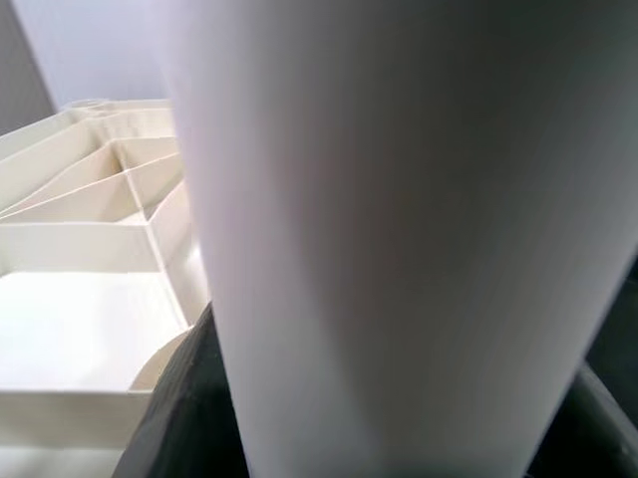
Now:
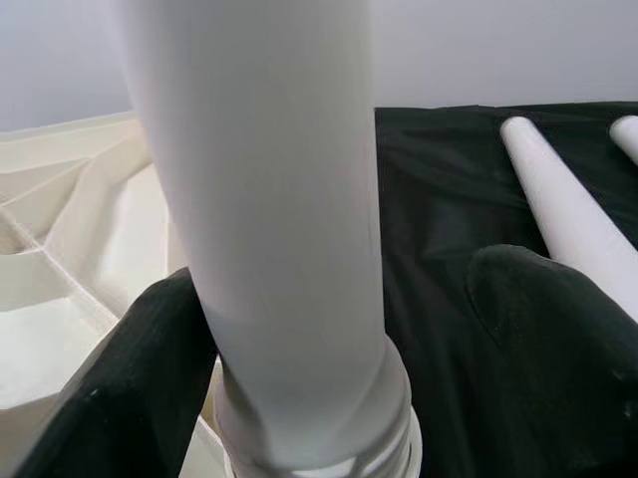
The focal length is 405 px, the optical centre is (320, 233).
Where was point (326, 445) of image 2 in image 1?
out of view
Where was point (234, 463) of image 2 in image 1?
out of view
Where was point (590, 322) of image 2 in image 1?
on the gripper
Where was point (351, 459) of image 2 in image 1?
out of view
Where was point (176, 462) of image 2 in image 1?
on the gripper
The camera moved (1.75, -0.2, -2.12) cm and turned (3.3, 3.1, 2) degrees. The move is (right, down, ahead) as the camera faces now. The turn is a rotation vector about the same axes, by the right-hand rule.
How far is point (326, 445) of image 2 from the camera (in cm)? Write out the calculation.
Match in image 1: out of view, so can't triangulate
Depth by eye ≈ 7.5 cm
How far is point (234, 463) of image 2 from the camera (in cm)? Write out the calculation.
Match in image 1: out of view, so can't triangulate
Depth by eye ≈ 8.4 cm
